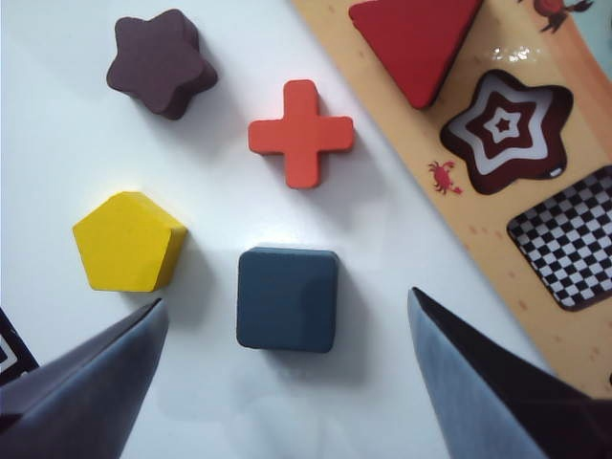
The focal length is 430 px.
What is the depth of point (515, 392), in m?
0.068
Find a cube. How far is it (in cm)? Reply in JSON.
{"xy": [288, 286], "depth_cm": 15.2}
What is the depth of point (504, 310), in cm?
15.5
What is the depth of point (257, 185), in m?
0.165
